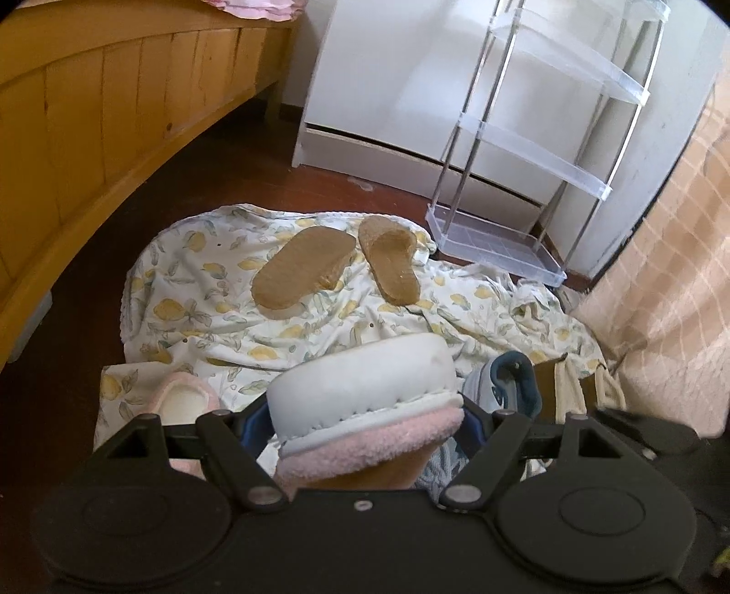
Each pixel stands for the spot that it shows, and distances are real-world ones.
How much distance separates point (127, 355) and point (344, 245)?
39.2 cm

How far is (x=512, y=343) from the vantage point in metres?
0.583

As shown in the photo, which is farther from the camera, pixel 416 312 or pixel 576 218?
pixel 576 218

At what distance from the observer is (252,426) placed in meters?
0.108

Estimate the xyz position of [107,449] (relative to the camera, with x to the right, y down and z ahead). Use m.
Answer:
(-0.070, 0.037, 0.067)

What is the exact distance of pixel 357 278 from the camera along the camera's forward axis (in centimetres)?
55.7

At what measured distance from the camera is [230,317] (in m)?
0.438

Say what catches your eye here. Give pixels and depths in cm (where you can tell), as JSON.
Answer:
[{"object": "blue shoe", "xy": [511, 382], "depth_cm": 42.7}, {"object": "clear shelf rack", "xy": [539, 151]}, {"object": "lemon-print cloth", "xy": [192, 293], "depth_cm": 45.7}, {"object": "pink slipper", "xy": [361, 389]}]

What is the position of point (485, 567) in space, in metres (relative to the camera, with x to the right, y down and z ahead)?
(0.020, 0.042, 0.042)

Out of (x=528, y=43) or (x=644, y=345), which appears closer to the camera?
(x=528, y=43)

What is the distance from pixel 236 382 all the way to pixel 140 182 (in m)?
0.280

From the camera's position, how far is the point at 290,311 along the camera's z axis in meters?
0.486

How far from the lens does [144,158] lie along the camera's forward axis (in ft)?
1.089

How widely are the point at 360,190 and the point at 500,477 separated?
2.747 feet

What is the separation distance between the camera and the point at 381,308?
0.556 metres

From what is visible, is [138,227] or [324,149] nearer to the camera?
[138,227]

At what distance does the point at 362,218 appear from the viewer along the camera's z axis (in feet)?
2.331

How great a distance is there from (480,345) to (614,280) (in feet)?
1.106
